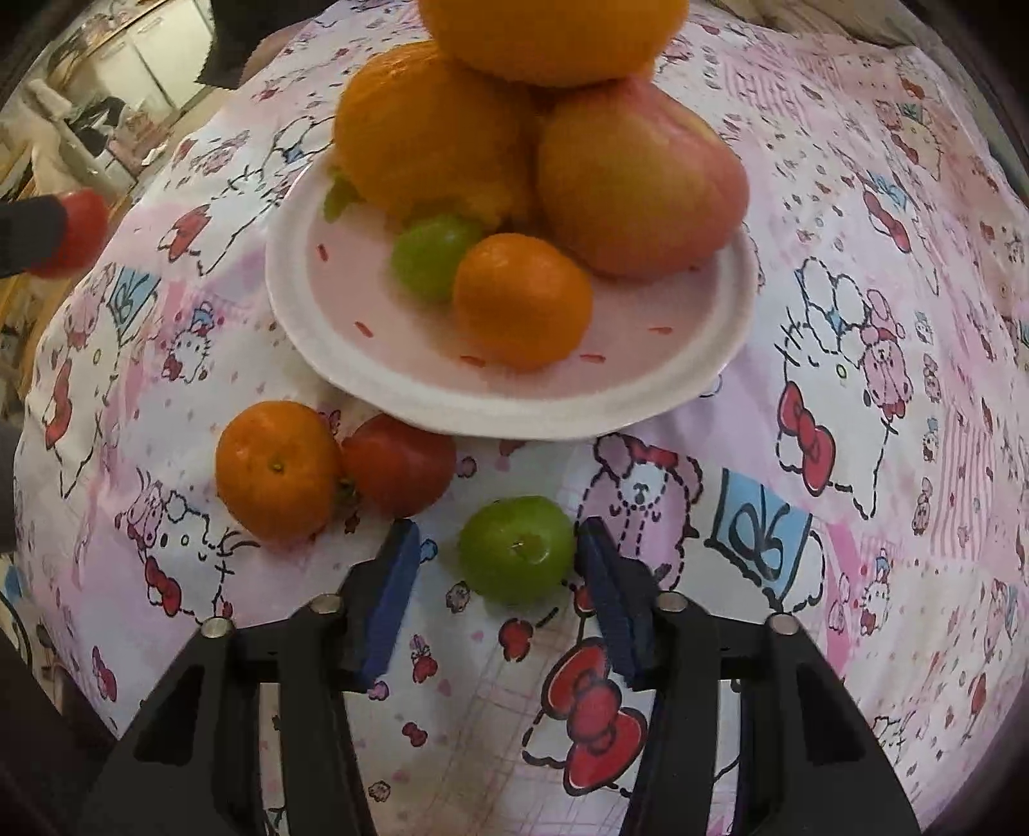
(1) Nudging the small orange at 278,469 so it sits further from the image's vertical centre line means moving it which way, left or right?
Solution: Left
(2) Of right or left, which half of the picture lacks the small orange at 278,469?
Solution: Right
